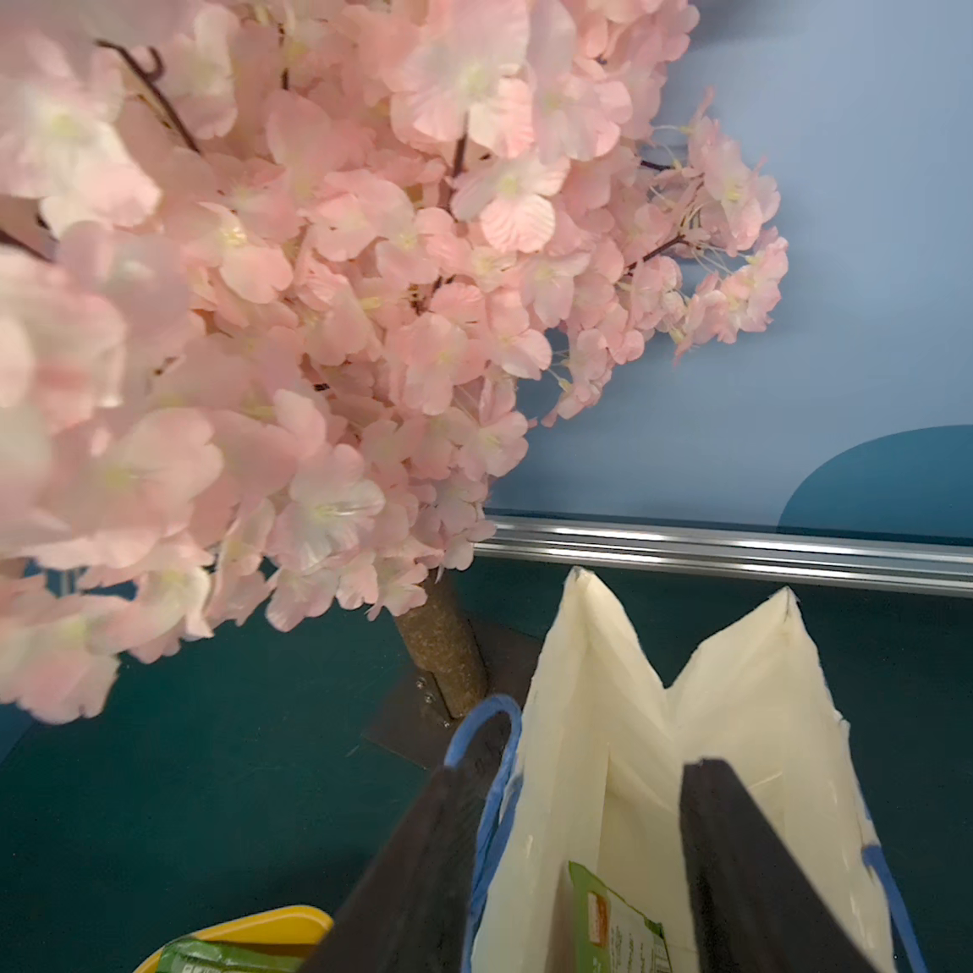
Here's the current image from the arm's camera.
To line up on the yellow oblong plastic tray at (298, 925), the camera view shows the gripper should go down.
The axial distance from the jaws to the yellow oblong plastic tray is 0.161 m.
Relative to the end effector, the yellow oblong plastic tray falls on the left.
